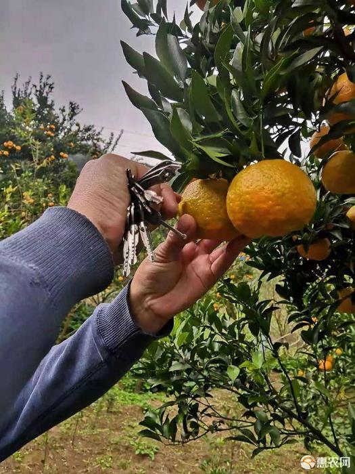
Prompt: camera to the citrus fruit near (270, 199) distance pls
Response: 62.0 cm

Prompt: Give me the direct distance from point (135, 306) to the key near (126, 244).
Response: 20.1 cm

Prompt: How far back from the lens is the ribbed cuff near (125, 328)?
Response: 83.9 cm

Prompt: Point (135, 306) and the key near (126, 244): which is further from the camera?
Response: point (135, 306)

Prompt: What's the range from the camera to the green leaf near (170, 52)?
Response: 67.6 cm

Prompt: Tell me the distance from the viewpoint to point (25, 272).
Response: 60.0 cm

Prompt: Please report the distance between the lens and point (270, 200).
Response: 62.0 cm

Prompt: What is the depth value of point (193, 137)?
Response: 63.1 cm

